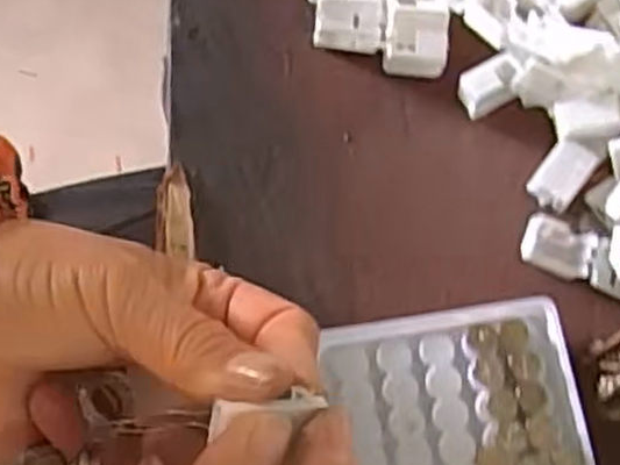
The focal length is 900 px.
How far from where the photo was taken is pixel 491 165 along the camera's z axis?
14.72 inches

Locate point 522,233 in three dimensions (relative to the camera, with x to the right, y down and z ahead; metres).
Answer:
(0.085, 0.000, 0.359)

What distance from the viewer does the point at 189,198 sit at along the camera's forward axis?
0.364 metres

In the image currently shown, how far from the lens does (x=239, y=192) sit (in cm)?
36.4

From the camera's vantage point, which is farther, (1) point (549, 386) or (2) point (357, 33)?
(2) point (357, 33)

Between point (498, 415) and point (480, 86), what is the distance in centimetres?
13.3

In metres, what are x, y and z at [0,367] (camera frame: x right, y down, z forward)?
(-0.083, 0.036, 0.245)

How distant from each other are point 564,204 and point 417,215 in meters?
0.061

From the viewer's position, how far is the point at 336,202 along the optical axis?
0.364 meters

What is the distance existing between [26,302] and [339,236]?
149mm

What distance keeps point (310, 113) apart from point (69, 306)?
163 mm

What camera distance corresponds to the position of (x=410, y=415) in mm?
321

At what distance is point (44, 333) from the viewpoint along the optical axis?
0.240 m

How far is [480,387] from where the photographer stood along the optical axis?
326mm

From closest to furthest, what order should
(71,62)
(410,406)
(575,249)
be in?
(410,406), (575,249), (71,62)

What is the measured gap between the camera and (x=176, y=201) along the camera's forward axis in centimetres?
36.3

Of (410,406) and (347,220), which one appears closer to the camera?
(410,406)

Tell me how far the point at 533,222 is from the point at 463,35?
8.3cm

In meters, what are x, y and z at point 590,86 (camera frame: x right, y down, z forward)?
(0.113, -0.059, 0.358)

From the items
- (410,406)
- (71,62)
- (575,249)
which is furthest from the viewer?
(71,62)

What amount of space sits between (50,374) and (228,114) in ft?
0.507

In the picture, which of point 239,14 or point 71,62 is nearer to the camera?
point 239,14

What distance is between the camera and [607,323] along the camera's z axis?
0.349 metres
